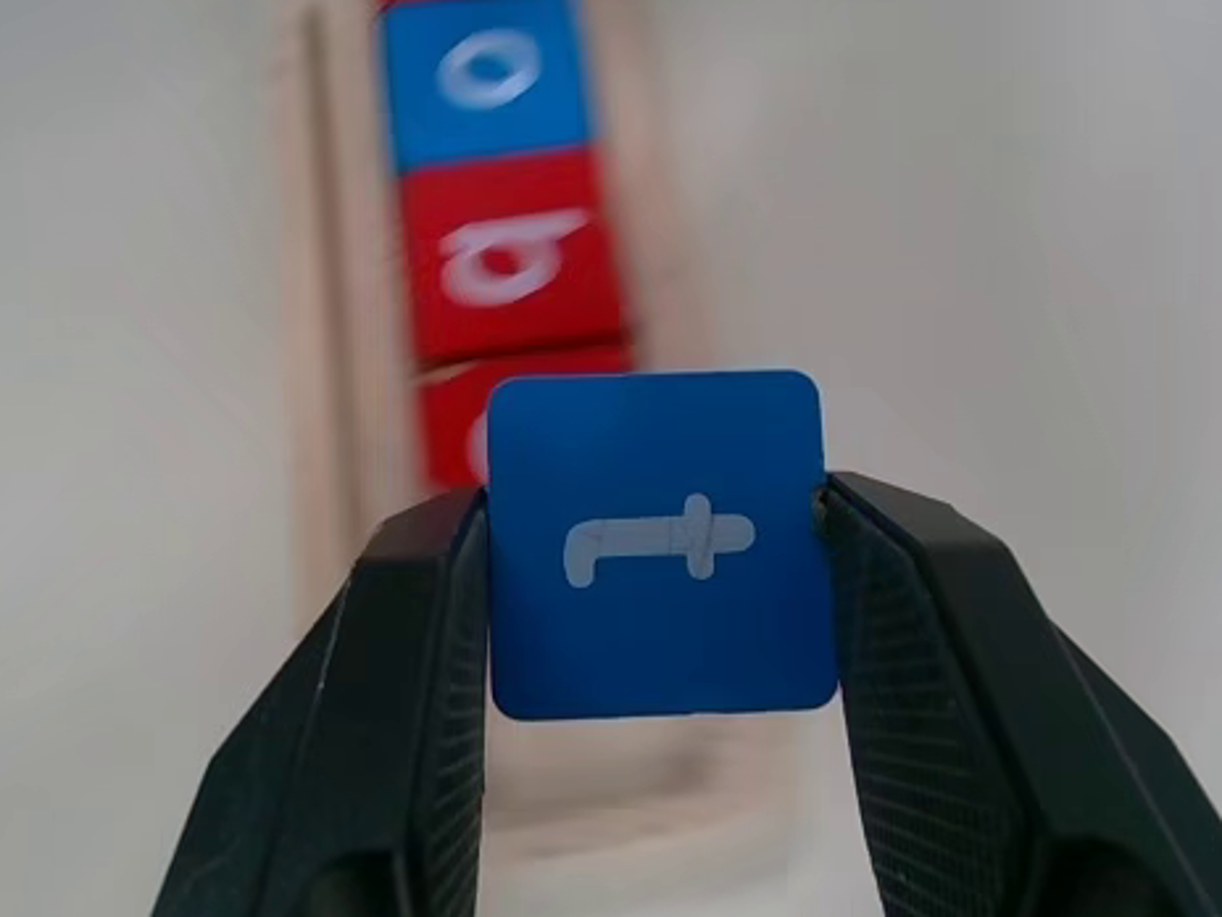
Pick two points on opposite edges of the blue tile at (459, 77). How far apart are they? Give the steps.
Real span ≈ 3.2 cm
Edge pixels: (389, 88), (579, 60)
Apparent span = √((579 − 389)² + (88 − 60)²) = 192 px
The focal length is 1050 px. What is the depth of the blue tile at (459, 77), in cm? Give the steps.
Depth = focal length × real span ÷ apparent span = 1050 × 3.2 ÷ 192 = 17.5 cm
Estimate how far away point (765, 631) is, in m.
0.10
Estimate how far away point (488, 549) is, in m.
0.10
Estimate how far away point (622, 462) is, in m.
0.10
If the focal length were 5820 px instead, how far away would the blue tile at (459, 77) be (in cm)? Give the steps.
Depth = focal length × real span ÷ apparent span = 5820 × 3.2 ÷ 192 = 97.0 cm
